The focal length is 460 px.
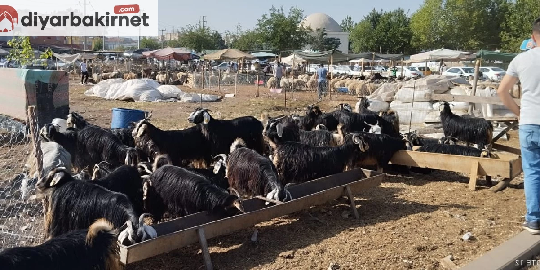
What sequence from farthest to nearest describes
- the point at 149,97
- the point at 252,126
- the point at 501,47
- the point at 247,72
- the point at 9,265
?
1. the point at 501,47
2. the point at 247,72
3. the point at 149,97
4. the point at 252,126
5. the point at 9,265

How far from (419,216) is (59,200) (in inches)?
154

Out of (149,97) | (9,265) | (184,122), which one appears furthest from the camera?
(149,97)

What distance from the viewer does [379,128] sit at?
861cm

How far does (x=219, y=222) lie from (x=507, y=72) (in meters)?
3.00

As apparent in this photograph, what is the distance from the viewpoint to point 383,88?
16.2 meters

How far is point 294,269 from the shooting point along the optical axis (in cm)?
402

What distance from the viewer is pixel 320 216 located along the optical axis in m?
5.54

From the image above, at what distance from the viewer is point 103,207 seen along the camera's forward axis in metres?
4.07

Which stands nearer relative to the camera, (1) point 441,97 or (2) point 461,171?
(2) point 461,171

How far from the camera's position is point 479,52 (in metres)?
26.5

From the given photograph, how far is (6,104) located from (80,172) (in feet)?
16.6

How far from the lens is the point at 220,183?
19.5 ft

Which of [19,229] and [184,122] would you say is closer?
[19,229]

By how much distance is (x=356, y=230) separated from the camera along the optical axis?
500 cm

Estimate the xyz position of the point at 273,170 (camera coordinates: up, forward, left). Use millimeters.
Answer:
(-447, 5666, -47)

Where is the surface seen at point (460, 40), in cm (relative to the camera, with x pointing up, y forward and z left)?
(930, 4492, -1880)

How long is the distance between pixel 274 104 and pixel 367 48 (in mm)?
31934

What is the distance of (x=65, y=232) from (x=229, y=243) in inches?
62.2

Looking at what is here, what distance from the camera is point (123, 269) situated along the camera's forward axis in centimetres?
412

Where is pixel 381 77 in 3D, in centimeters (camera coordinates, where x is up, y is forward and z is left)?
(394, 3099, -760)

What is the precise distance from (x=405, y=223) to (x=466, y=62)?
4012cm

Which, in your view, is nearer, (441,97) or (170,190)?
(170,190)
